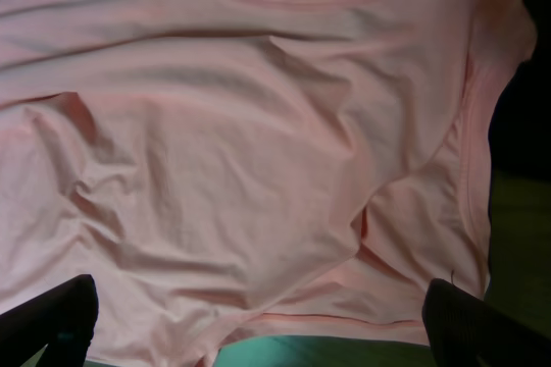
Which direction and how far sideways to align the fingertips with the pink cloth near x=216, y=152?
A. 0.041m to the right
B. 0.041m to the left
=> B
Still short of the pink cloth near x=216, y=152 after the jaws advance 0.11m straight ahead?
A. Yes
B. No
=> A
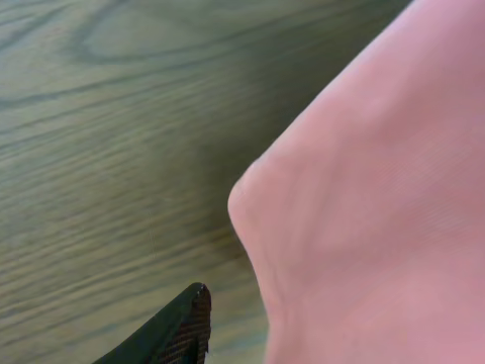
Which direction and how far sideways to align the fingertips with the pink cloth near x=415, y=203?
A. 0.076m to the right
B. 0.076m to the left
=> A
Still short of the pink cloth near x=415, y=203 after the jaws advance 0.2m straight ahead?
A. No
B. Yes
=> A
